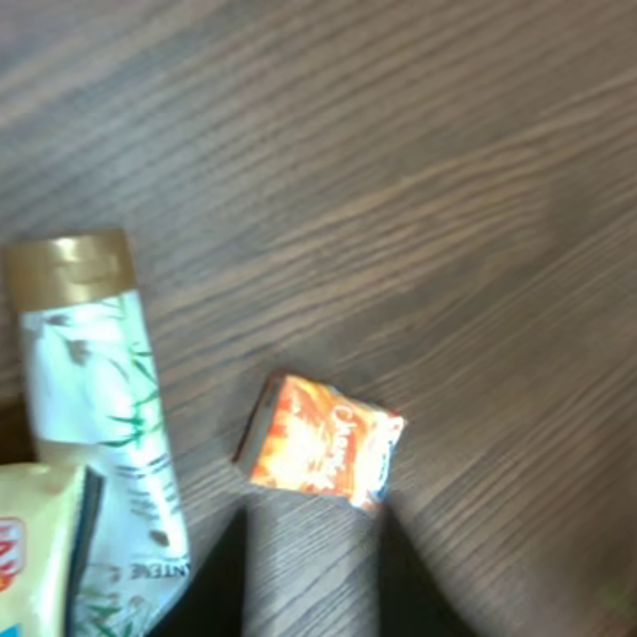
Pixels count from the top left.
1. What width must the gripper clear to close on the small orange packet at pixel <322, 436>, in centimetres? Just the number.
4.9
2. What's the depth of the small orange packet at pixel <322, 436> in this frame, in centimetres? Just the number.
26.6
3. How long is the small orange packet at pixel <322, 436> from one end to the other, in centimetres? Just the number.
7.0
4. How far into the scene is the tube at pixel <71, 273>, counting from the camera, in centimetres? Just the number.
21.2
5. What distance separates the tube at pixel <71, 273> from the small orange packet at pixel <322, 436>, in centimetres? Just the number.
13.0
